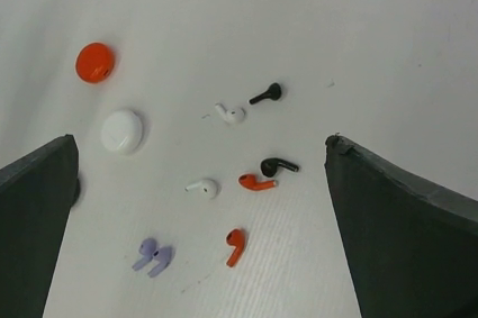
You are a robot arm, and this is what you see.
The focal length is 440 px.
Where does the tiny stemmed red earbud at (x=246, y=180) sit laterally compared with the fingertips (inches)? Just about 1.5 in to the right.
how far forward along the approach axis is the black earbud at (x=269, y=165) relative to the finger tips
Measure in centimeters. 10.9 cm along the approach axis.
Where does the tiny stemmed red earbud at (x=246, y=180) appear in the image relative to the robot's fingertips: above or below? In the image, the tiny stemmed red earbud at (x=246, y=180) is below the robot's fingertips.
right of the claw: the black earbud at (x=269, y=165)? Yes.
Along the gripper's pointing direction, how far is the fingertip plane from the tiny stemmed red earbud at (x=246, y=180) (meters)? 0.101 m more.
